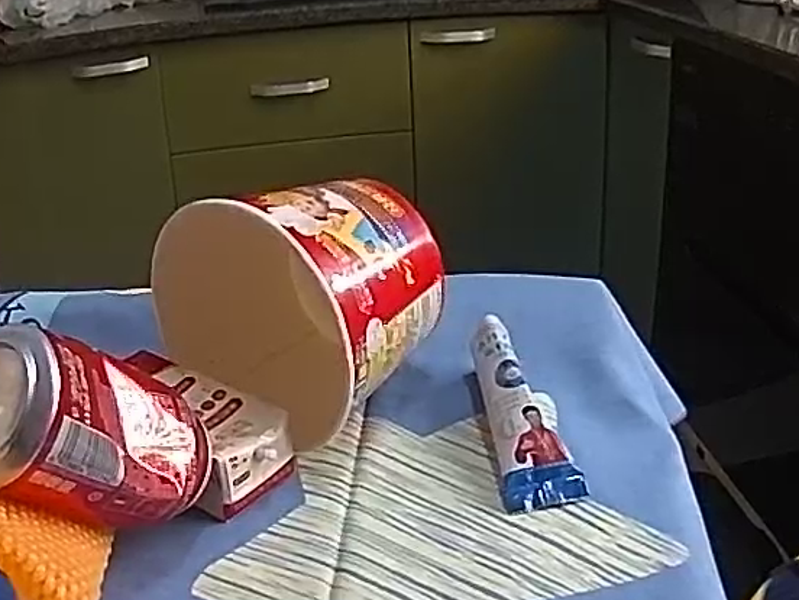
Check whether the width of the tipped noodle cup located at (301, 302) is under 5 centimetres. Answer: Nope
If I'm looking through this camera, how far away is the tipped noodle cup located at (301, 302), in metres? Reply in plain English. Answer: The distance from the camera to the tipped noodle cup located at (301, 302) is 0.401 metres.
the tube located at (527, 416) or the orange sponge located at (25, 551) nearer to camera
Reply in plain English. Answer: In the depth comparison of the tube located at (527, 416) and the orange sponge located at (25, 551), the closer one is the orange sponge.
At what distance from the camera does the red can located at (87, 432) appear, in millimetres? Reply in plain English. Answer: Relative to the camera, the red can located at (87, 432) sits at a depth of 318 millimetres.
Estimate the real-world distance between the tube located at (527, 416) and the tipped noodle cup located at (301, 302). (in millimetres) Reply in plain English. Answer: The direct distance between the tube located at (527, 416) and the tipped noodle cup located at (301, 302) works out to 125 millimetres.
